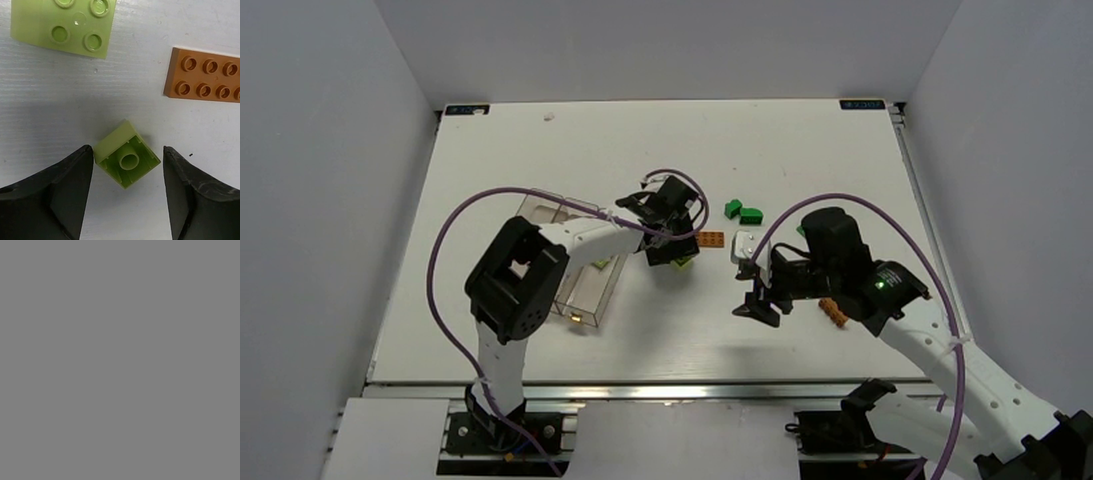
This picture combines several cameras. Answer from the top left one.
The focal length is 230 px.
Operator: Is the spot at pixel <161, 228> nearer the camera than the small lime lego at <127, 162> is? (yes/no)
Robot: no
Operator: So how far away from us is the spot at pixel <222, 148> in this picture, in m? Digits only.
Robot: 0.188
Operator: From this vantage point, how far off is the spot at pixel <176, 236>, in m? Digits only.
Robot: 0.094
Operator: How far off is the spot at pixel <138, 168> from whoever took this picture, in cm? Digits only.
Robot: 15.1
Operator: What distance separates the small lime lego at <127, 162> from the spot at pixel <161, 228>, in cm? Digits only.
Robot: 10.6
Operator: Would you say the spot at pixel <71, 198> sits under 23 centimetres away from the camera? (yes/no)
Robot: yes
